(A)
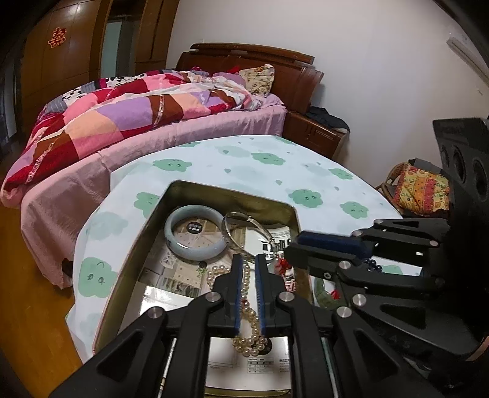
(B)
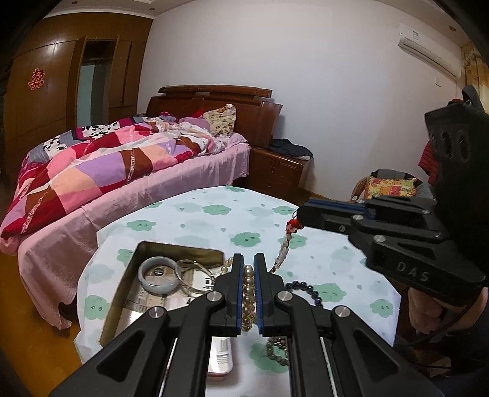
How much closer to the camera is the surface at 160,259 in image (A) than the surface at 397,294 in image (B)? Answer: 11.0 cm
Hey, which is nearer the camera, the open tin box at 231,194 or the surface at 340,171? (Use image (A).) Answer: the open tin box at 231,194
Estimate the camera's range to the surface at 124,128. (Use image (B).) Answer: about 102.1 cm
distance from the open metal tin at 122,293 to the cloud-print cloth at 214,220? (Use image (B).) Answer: about 26.4 cm
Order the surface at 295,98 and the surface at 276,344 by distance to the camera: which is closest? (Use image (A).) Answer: the surface at 276,344
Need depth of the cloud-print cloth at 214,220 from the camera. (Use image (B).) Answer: about 42.9 cm
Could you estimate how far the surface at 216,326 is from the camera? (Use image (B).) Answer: about 6.5 cm
